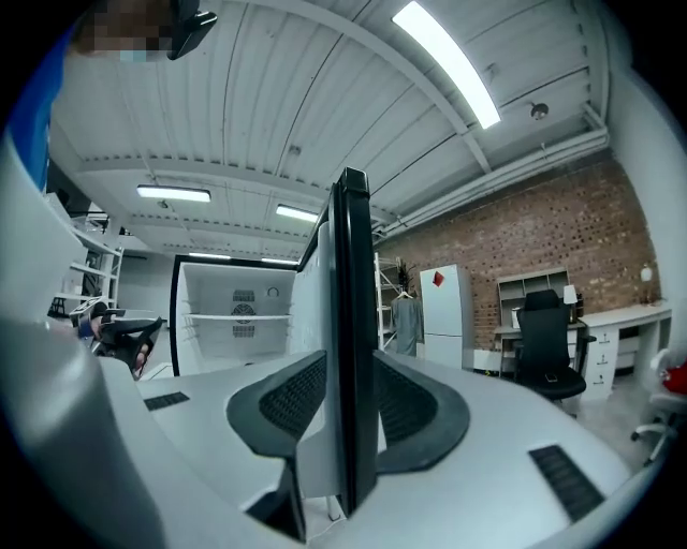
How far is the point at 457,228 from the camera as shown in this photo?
2.28m

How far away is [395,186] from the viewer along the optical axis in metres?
2.35

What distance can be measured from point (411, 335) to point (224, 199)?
3961mm

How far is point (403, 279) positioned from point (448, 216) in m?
1.38

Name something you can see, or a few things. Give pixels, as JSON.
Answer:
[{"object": "black office chair", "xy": [547, 346]}, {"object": "red brick wall", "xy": [537, 228]}, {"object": "door", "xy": [353, 269]}]

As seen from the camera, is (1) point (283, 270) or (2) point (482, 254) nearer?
(1) point (283, 270)

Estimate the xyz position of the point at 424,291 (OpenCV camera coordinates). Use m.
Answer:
(1.095, 0.220, 2.119)

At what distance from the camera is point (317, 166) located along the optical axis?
1939 millimetres

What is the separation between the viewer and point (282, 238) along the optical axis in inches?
155.75

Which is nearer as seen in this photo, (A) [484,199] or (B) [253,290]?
(B) [253,290]

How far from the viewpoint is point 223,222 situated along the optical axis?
308.6 cm

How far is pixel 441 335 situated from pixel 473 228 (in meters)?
1.67

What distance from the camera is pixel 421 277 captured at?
2179 mm

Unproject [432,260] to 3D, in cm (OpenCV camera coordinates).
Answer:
(151.7, -26.9, 265.0)

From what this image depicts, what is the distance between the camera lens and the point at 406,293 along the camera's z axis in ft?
8.71

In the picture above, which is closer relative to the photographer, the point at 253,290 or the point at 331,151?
the point at 253,290

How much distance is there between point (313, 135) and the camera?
4.788 ft

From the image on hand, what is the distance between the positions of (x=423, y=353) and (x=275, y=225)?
12.934 feet
